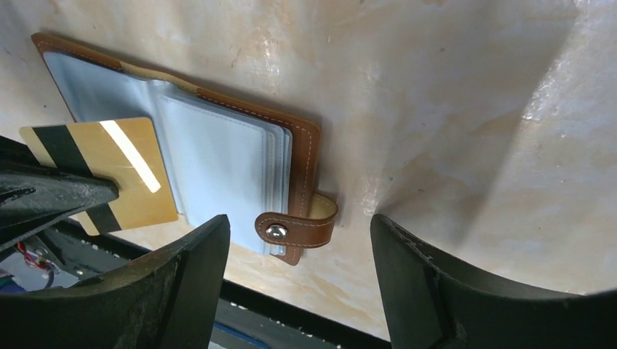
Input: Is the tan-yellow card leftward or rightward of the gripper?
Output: Left.
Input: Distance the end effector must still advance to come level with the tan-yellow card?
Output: About 3.2 cm.
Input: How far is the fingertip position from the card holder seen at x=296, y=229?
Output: About 0.8 cm.
